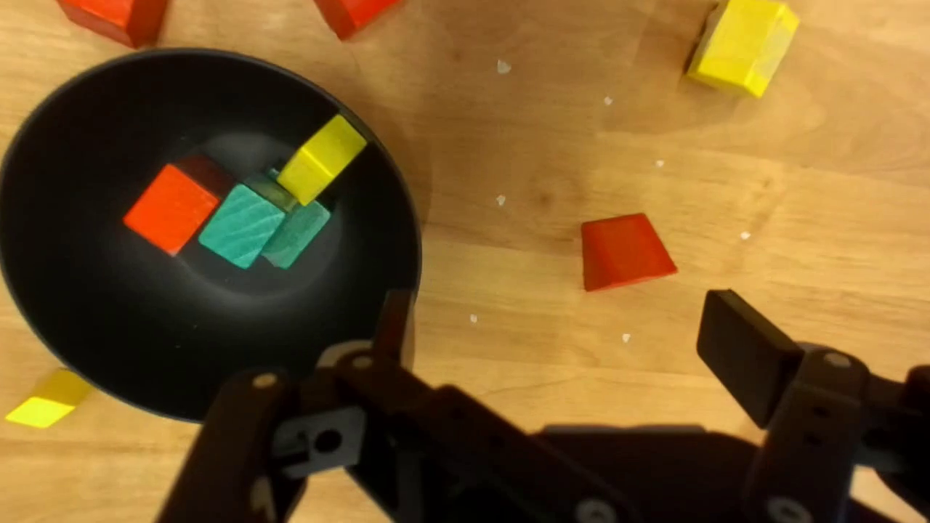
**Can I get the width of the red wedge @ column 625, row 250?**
My estimate is 4.6 cm.

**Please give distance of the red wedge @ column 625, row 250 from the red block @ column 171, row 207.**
I get 23.2 cm.

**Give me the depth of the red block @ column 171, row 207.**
It's roughly 24.1 cm from the lens.

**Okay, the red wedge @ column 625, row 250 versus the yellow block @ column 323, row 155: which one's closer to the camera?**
The yellow block is closer.

